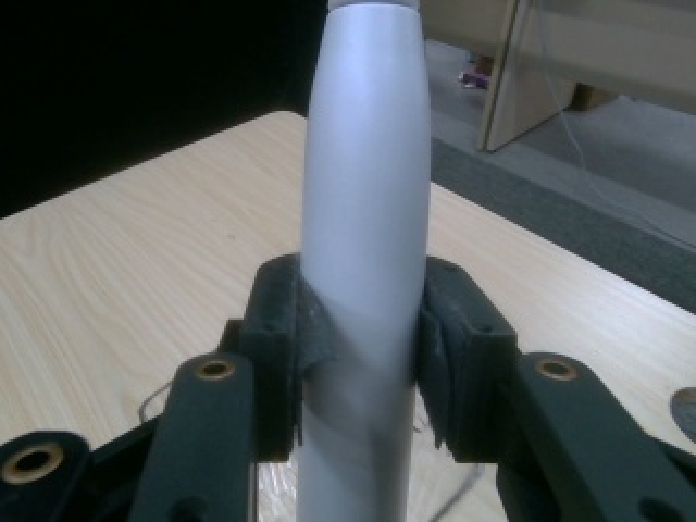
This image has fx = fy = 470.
Question: Under 20 centimetres from the camera, the point at column 464, row 222?
(A) Yes (B) No
Answer: (B)

Question: how far apart the point at column 133, row 40 and the point at column 590, row 201
(A) 145.4 centimetres (B) 279.7 centimetres
Answer: (A)

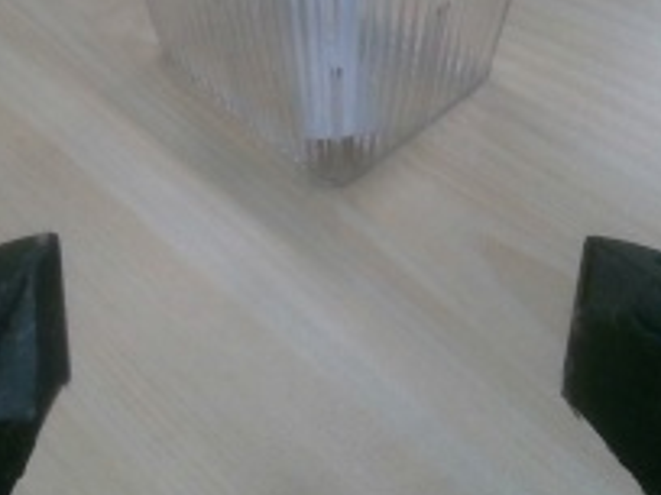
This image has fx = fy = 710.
Question: Under 10 centimetres from the camera, the point at column 24, row 11?
(A) No (B) Yes
Answer: (A)

Question: how far apart the point at column 160, row 17 and the point at column 458, row 415
(A) 10.9 centimetres (B) 16.4 centimetres
Answer: (B)

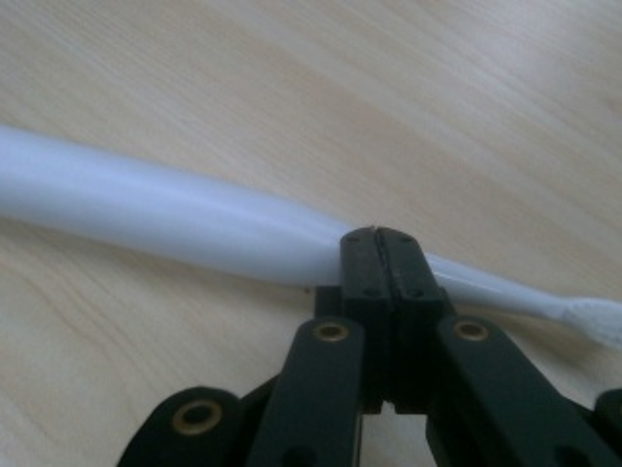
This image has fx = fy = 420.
Question: Under 30 centimetres from the camera, the point at column 416, row 143?
(A) No (B) Yes
Answer: (B)

Question: how far apart the point at column 539, row 61 and the point at column 47, row 117
(A) 18.9 centimetres (B) 11.9 centimetres (C) 7.5 centimetres
Answer: (A)

